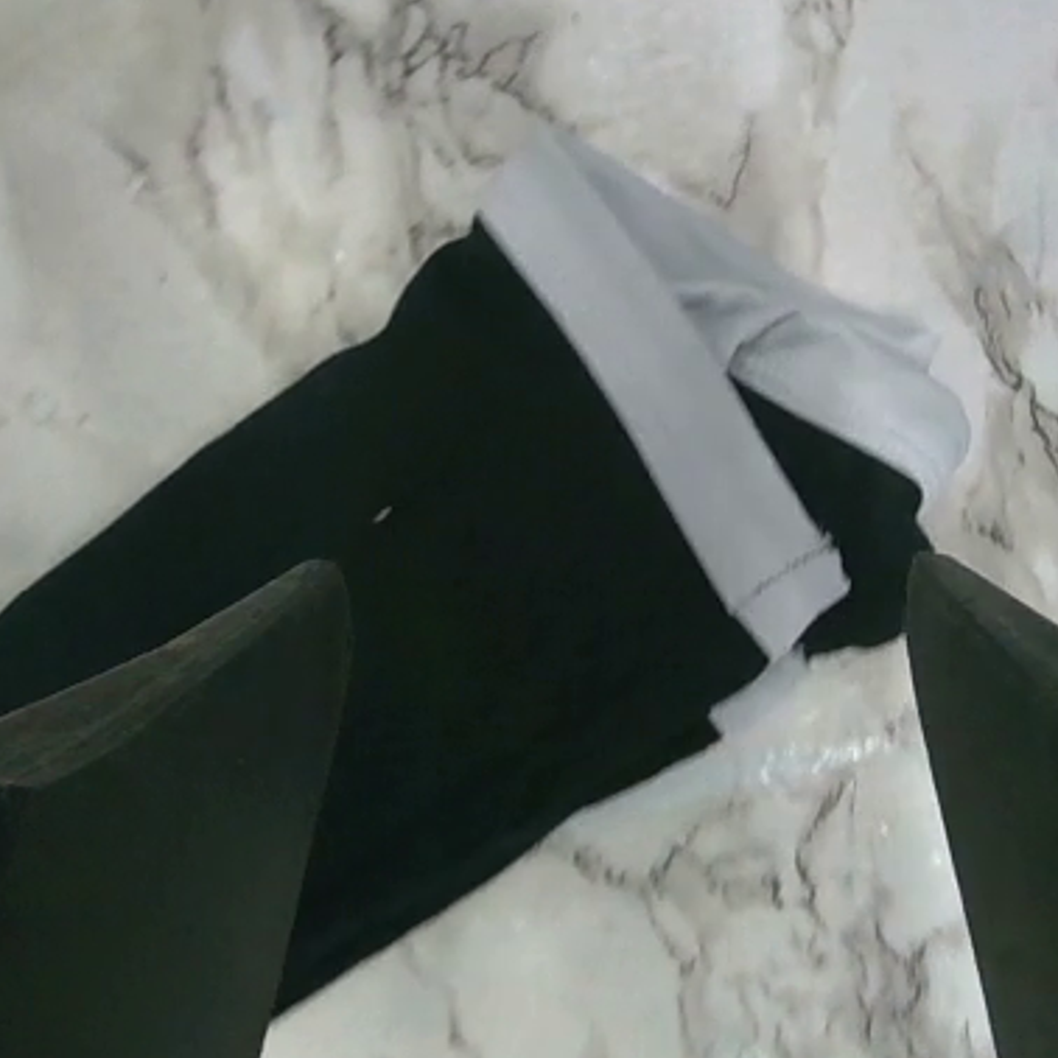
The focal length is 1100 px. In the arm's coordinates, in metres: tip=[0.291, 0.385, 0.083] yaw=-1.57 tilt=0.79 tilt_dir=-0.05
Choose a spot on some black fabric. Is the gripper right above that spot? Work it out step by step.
Black fabric: at (552, 645)
Spot straight below the gripper: (619, 536)
Error right in the image ~ -0.012 m
Error up in the image ~ -0.019 m
Image right, in the arm's axes = (cos(yaw), sin(yaw)) = (cos(-1.57), sin(-1.57)) = (0.001, -1.000)
Image up, in the arm's axes = (-sin(yaw), cos(yaw)) = (1.000, 0.001)
Move = error right * image right + error up * image up = -0.012 * (0.001, -1.000) + (-0.019) * (1.000, 0.001) = (-0.019, 0.012) m
Target = tip + move = (0.291, 0.385) + (-0.019, 0.012) = (0.272, 0.397) m
Distance to move = sqrt((-0.019)**2 + 0.012**2) = 0.022 m
Lined up (within 0.02 m)? 0.022 >= 0.02, so no
